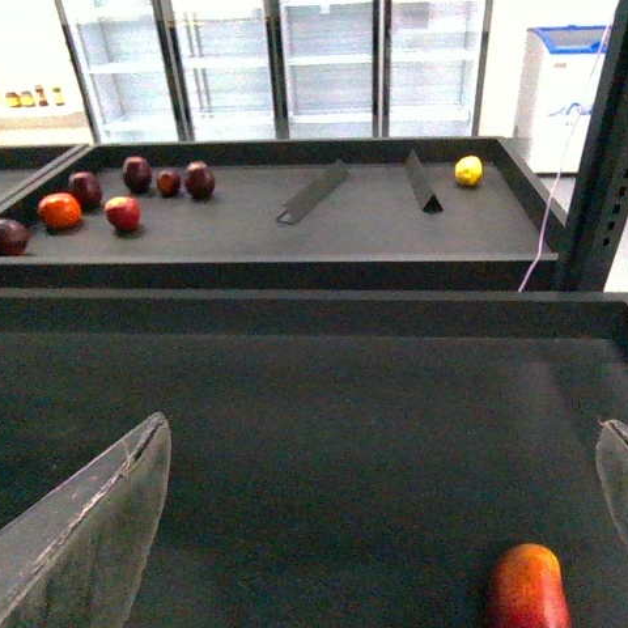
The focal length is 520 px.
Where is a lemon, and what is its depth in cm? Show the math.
Location: (467, 169)
Opposite edges: (469, 155), (469, 187)
Apparent size = 187 − 155 = 32 px
Real size ≈ 8.1 cm
Depth = focal length × real size ÷ apparent size = 520 × 8.1 ÷ 32 = 131.6 cm
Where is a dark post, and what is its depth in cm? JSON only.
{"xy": [614, 130], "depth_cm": 63.3}
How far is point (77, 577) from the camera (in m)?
0.070
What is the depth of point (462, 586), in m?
0.467
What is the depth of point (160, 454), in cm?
9.4
